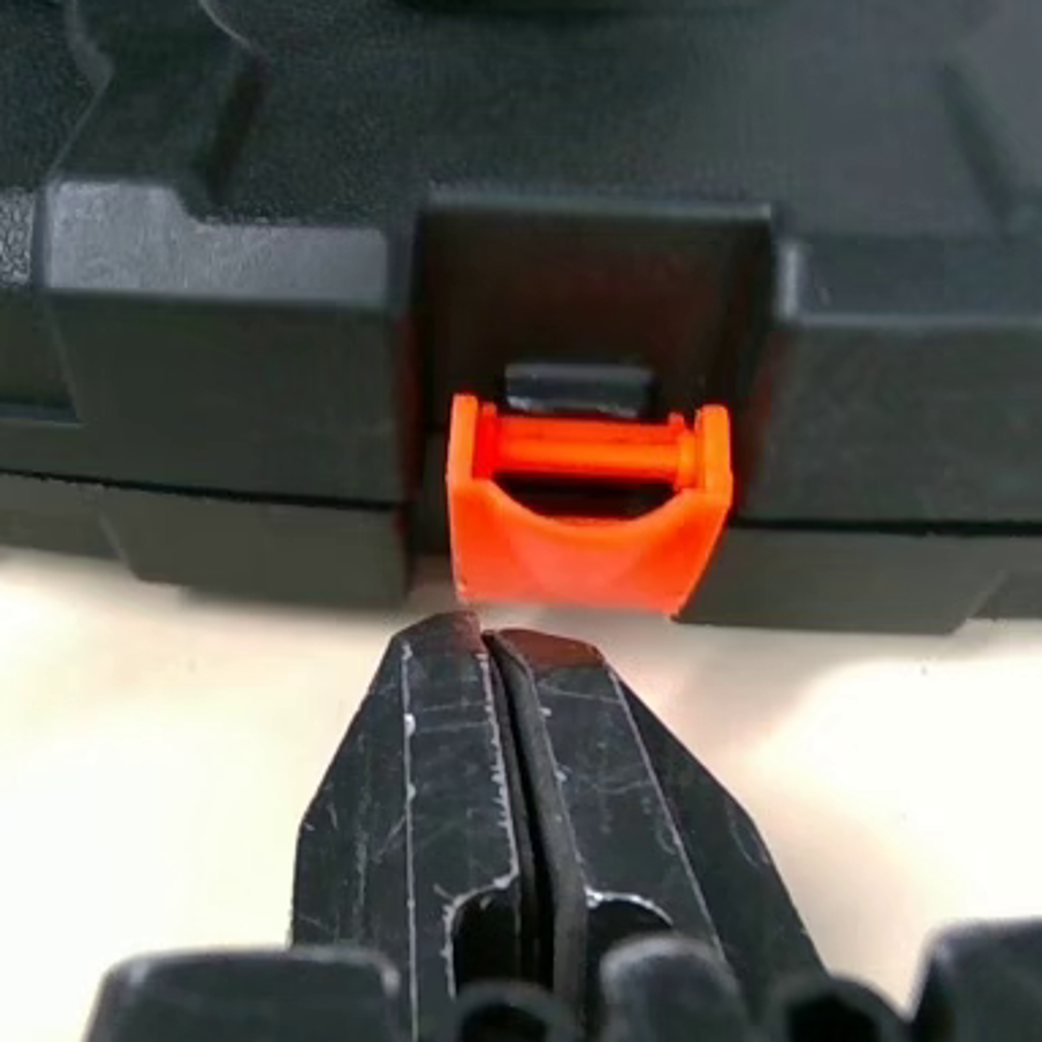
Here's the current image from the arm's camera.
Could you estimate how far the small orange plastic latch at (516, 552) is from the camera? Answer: Along the camera's viewing axis, the small orange plastic latch at (516, 552) is 0.110 m out.
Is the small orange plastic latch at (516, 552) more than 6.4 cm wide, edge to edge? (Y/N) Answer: N.
